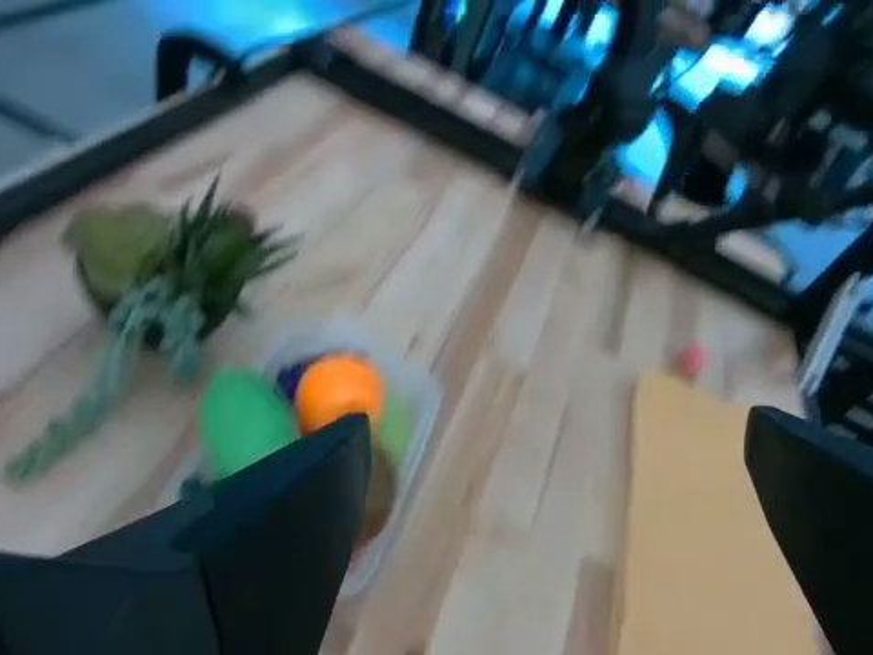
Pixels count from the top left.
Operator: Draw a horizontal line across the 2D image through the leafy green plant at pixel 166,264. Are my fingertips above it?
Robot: No.
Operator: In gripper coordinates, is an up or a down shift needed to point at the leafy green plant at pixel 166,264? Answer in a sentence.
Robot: For pointing at the leafy green plant at pixel 166,264, the required vertical shift in the gripper frame is down.
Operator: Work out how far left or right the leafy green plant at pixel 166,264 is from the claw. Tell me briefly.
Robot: Roughly 225 mm left.
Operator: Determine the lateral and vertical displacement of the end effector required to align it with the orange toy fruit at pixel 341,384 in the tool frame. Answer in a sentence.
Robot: The alignment correction needed for the orange toy fruit at pixel 341,384 in the gripper's own frame is 107 mm left and 94 mm down.
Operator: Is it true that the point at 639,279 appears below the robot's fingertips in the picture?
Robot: No.
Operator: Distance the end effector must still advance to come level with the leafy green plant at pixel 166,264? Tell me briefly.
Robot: Still 268 mm.
